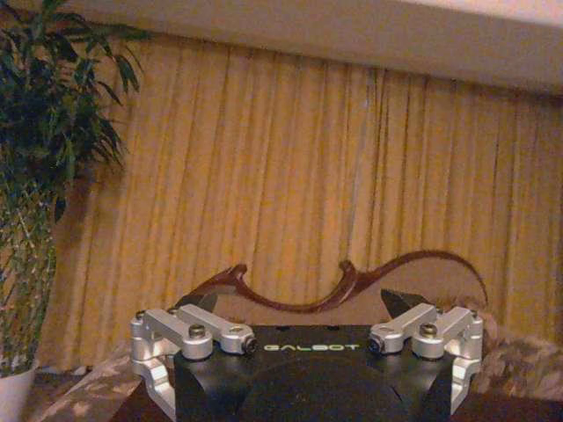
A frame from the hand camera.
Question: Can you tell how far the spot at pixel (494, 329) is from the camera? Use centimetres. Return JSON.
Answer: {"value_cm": 160.2}

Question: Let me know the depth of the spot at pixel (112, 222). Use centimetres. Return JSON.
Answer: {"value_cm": 225.0}

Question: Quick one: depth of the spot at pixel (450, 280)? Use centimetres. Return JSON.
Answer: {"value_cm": 183.9}

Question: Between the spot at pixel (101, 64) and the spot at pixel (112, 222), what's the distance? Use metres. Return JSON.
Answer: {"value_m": 1.057}

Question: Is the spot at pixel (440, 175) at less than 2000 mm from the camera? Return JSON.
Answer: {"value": false}

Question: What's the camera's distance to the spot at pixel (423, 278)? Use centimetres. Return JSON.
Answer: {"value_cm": 182.9}

